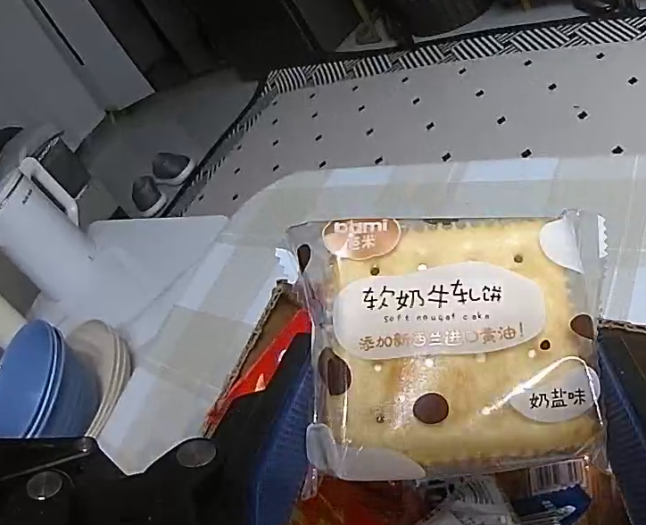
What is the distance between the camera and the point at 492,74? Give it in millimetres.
1440
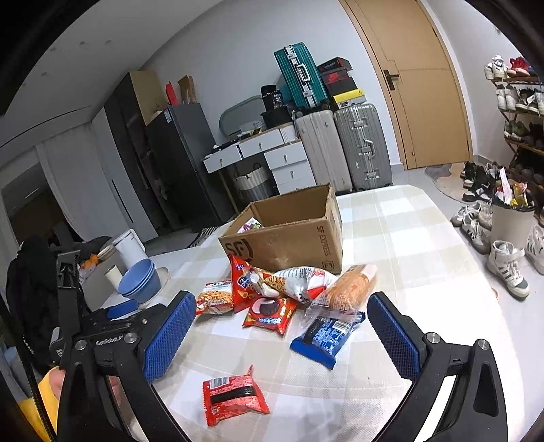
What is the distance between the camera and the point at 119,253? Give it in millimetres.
920
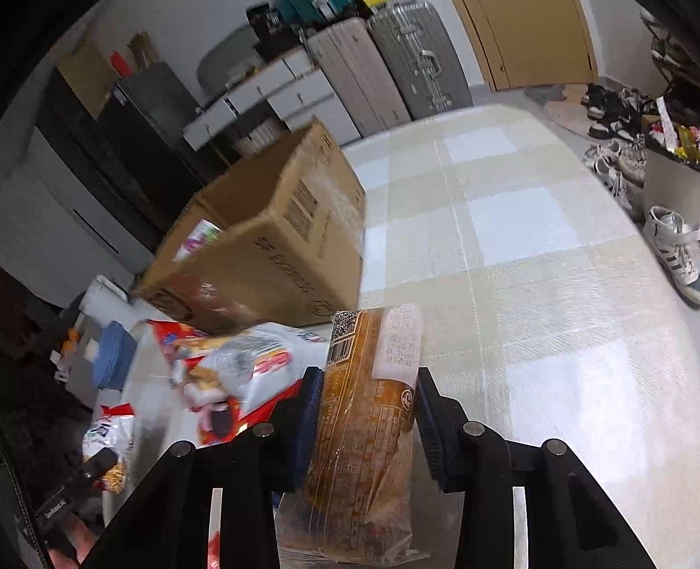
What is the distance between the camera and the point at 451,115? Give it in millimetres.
384
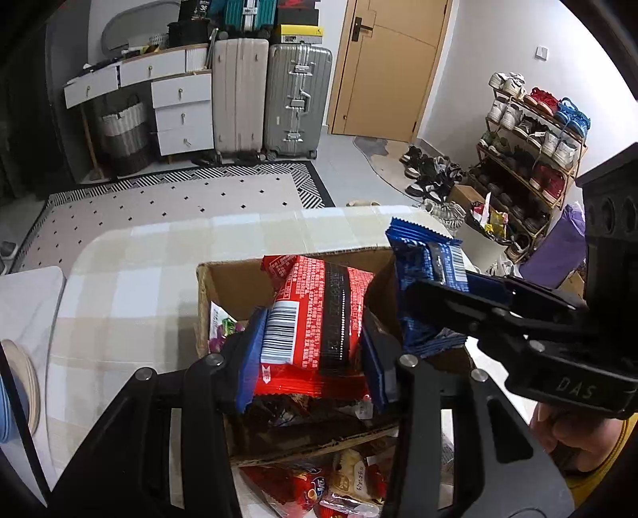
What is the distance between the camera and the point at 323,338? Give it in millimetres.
98
